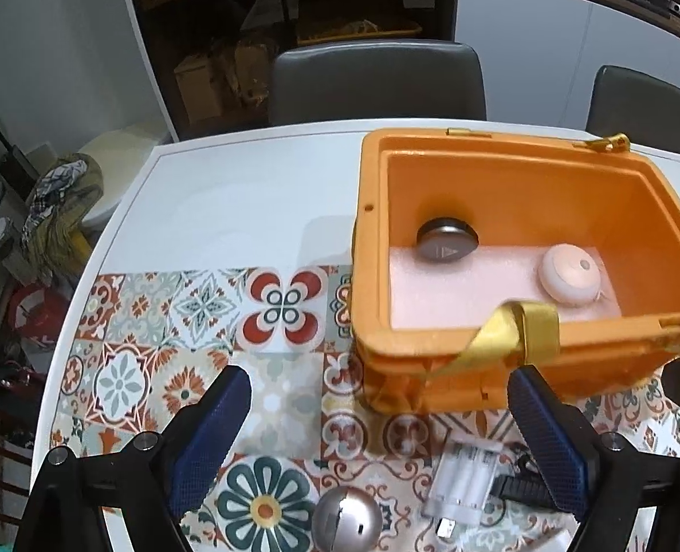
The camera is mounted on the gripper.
1. distance from camera to point column 200, row 440? I need it in mm. Answer in a sentence.
Measured from the camera, point column 200, row 440 is 81 mm away.
2. distance camera point column 319, row 58
I need it in mm. Answer in a sentence.
The distance from the camera to point column 319, row 58 is 513 mm.
3. Please tell me the depth of point column 464, row 256 as seen from the camera. I need it in mm. Answer in a sentence.
Point column 464, row 256 lies at roughly 338 mm from the camera.
4. In the actual world, point column 464, row 256 is how far from point column 200, row 440? I need it in mm. Answer in a sentence.
The 3D distance between point column 464, row 256 and point column 200, row 440 comes to 310 mm.
5. From the camera, how far is point column 578, row 488? I need it in mm. Answer in a sentence.
The distance from the camera to point column 578, row 488 is 55 mm.
6. Point column 220, row 216 — depth? I need it in mm. Answer in a sentence.
Judging by eye, point column 220, row 216 is 452 mm from the camera.
